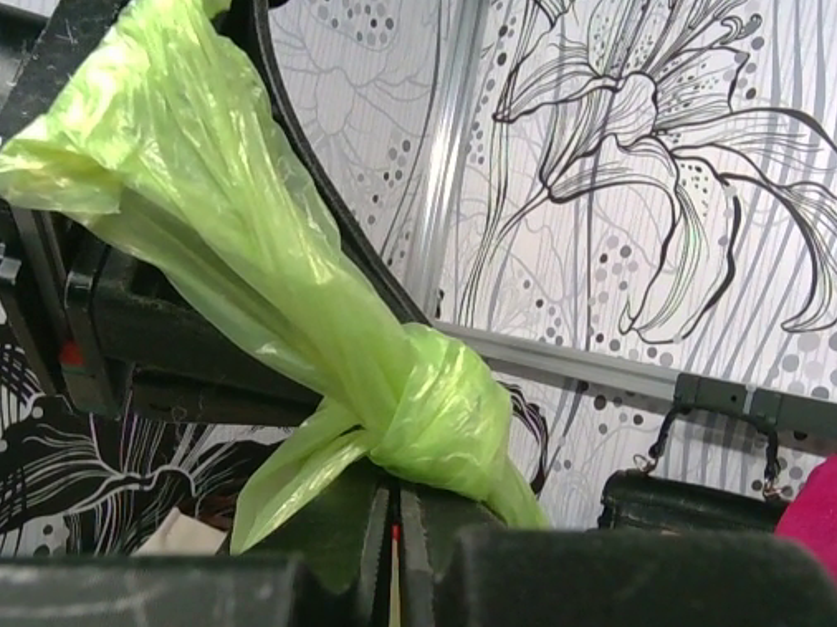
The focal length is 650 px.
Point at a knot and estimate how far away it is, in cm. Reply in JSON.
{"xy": [444, 440], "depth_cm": 9.6}
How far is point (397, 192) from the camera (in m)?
0.832
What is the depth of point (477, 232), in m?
0.825
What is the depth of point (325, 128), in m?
0.736
